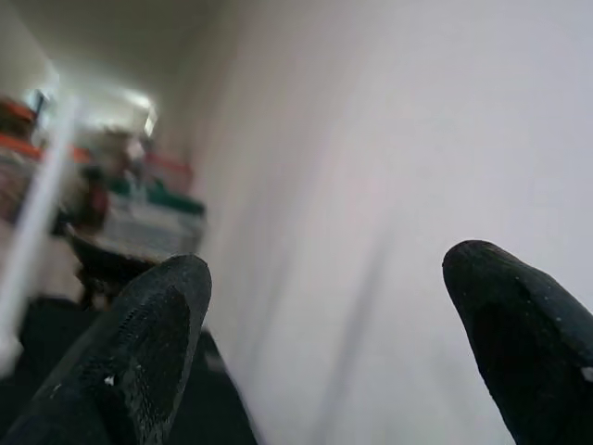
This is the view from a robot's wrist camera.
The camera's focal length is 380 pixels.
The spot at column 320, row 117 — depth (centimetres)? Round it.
78 centimetres.
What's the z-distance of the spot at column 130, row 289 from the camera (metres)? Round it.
0.08 metres.
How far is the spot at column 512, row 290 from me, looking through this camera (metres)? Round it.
0.07 metres.
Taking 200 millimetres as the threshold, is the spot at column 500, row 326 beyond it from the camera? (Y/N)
N.
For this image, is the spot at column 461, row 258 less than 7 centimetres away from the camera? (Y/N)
N.
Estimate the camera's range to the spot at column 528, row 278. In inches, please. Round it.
3 inches.
